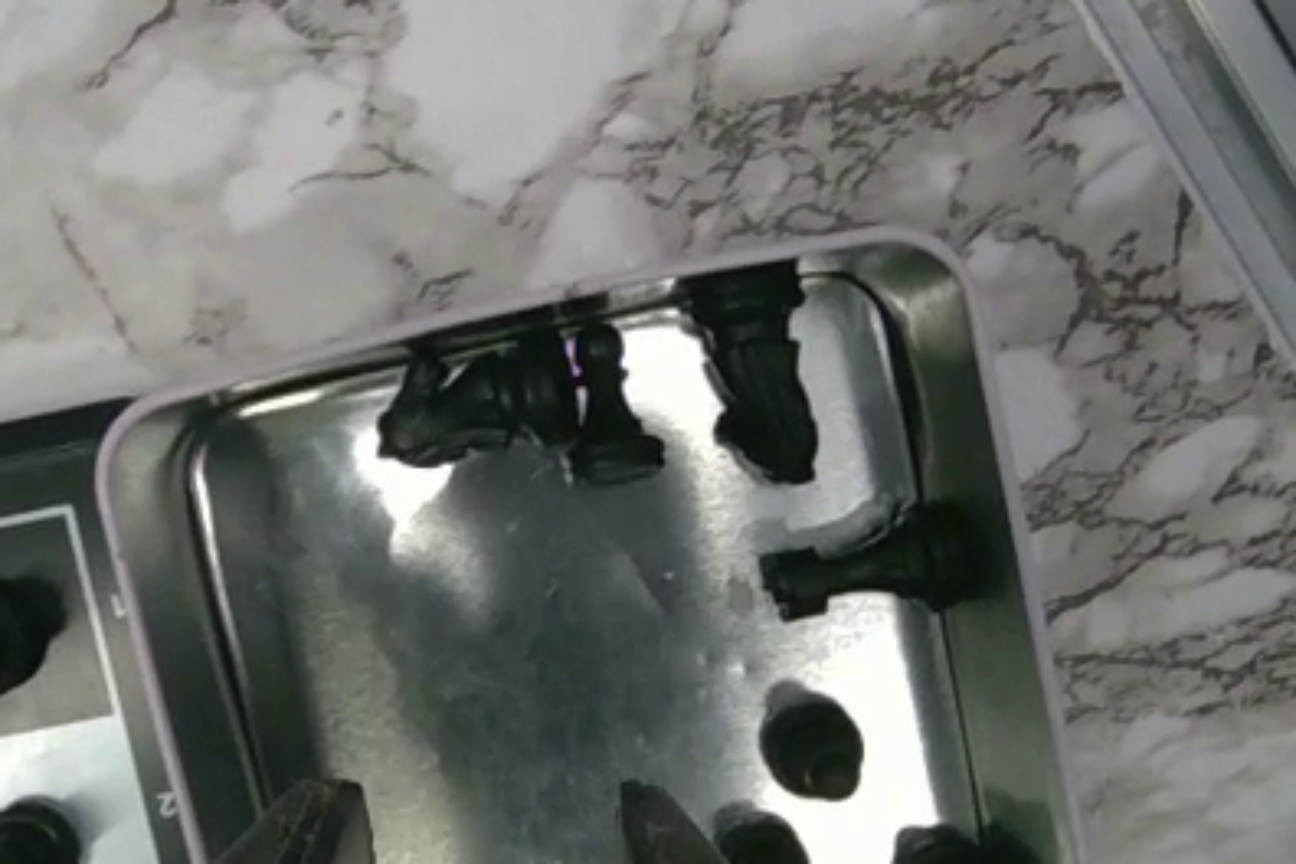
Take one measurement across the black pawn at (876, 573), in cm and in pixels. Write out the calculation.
Physical span ~ 3.1 cm
Endpoints: (778, 606), (980, 540)
Span in pixels = sqrt((980 - 778)**2 + (606 - 540)**2) = 213 px
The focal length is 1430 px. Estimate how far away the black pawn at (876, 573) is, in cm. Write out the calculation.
Depth = focal length * physical span / span in pixels = 1430 * 3.1 / 213 = 20.8 cm
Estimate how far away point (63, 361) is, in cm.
22.8
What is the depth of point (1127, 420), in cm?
22.8
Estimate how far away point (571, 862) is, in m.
0.236
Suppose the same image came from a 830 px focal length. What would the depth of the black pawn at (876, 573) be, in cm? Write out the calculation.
Depth = focal length * physical span / span in pixels = 830 * 3.1 / 213 = 12.1 cm
